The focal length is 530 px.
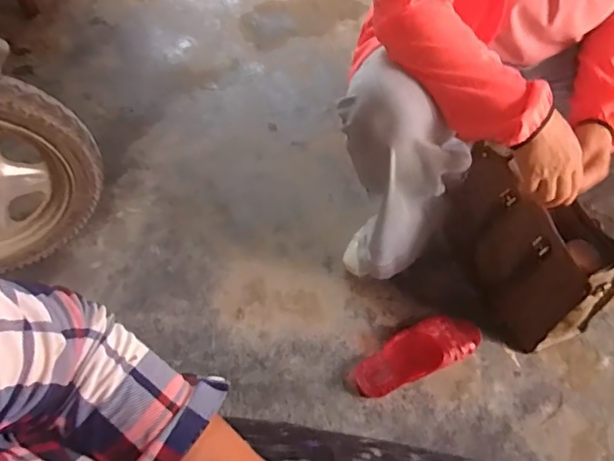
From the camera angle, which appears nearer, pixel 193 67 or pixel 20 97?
pixel 20 97

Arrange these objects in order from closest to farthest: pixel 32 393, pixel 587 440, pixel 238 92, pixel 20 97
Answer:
1. pixel 32 393
2. pixel 20 97
3. pixel 587 440
4. pixel 238 92

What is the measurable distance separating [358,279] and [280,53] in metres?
0.676

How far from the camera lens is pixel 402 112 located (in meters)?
0.659

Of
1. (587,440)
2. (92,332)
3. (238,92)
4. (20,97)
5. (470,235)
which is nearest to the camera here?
(92,332)

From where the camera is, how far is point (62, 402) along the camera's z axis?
14.61 inches

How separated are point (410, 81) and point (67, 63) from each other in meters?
1.025

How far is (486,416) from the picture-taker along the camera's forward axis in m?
0.862

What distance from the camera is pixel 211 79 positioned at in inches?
51.72

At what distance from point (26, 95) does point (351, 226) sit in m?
0.602

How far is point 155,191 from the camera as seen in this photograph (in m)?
1.118

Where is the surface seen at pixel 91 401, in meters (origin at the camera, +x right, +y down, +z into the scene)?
(-0.151, 0.120, 0.373)

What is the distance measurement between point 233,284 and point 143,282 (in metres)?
0.161

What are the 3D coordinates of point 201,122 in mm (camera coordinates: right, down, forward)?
(-250, -256, 1253)

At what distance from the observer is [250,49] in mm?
1349

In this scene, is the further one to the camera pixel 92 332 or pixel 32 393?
pixel 92 332

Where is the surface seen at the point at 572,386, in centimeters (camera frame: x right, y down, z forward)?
(45.2, 26.5, 90.2)

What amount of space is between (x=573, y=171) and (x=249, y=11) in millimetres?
1095

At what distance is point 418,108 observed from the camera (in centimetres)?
66.2

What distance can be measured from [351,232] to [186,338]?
1.229 feet

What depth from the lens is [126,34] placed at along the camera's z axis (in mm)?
1383

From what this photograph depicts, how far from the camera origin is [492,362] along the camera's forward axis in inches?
35.86

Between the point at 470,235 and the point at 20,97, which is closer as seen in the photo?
the point at 20,97
